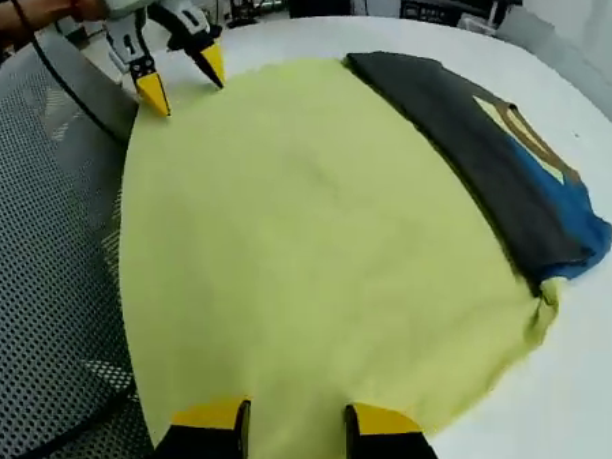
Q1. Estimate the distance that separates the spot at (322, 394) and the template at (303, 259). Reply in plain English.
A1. The real-world distance between the spot at (322, 394) and the template at (303, 259) is approximately 70 mm.

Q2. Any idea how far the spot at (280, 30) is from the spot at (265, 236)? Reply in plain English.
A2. The actual distance between the spot at (280, 30) and the spot at (265, 236) is close to 435 mm.

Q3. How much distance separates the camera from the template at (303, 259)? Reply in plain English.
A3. The depth of the template at (303, 259) is 152 mm.

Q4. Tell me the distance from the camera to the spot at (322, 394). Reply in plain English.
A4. Looking through the camera, the spot at (322, 394) is about 112 mm away.

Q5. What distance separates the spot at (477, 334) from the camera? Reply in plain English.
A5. The depth of the spot at (477, 334) is 126 mm.

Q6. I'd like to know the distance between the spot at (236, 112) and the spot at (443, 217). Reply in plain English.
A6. The Euclidean distance from the spot at (236, 112) to the spot at (443, 217) measures 190 mm.

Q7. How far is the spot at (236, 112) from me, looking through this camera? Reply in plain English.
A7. The range from the camera to the spot at (236, 112) is 239 mm.

